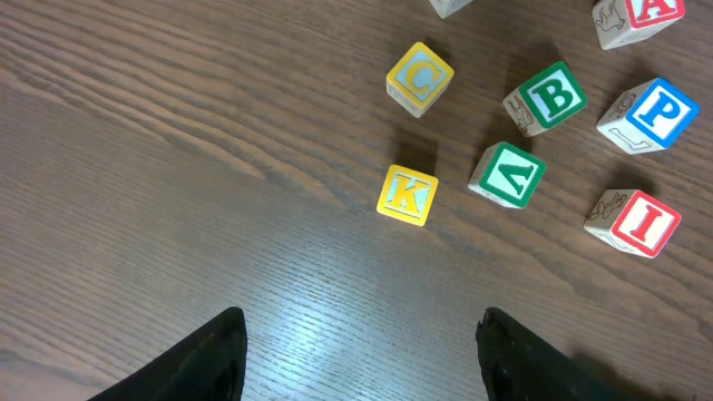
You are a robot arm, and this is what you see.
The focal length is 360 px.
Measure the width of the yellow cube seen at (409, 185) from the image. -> About 3 cm.
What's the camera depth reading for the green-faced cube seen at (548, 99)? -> About 21 cm.
